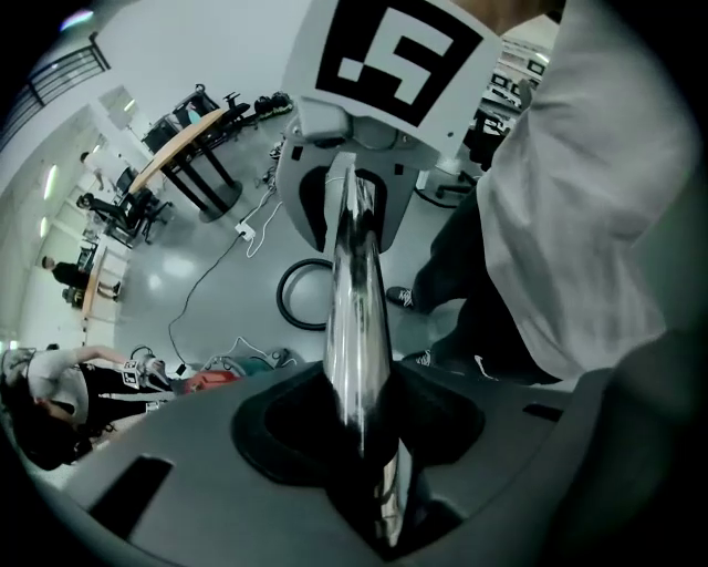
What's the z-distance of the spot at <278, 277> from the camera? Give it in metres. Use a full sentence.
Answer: The estimated depth of the spot at <278, 277> from the camera is 1.039 metres.
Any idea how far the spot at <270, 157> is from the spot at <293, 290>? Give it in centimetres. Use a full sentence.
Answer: The actual distance between the spot at <270, 157> and the spot at <293, 290> is close to 170.2 centimetres.
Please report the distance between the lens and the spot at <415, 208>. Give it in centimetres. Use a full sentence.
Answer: The camera sees the spot at <415, 208> at a depth of 116.1 centimetres.
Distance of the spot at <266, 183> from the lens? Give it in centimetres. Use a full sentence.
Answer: The spot at <266, 183> appears at a camera distance of 139.2 centimetres.
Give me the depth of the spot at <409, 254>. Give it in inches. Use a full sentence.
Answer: The camera is separated from the spot at <409, 254> by 40.9 inches.
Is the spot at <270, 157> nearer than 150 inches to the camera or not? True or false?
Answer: True.
